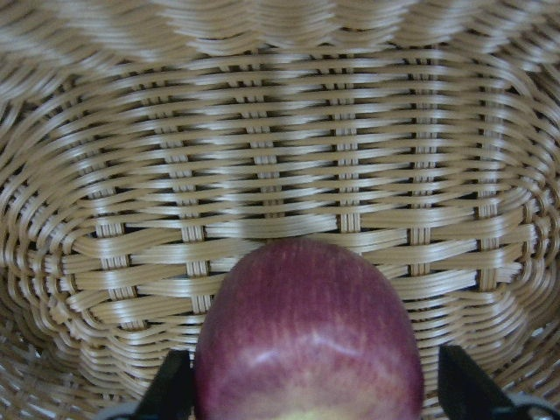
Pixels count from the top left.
**Question:** Give the end-effector-frame move to the red apple, all three parts. In cm, please. No need to be exact. Positive means right and up and forward.
**Answer:** (+0, +3, -5)

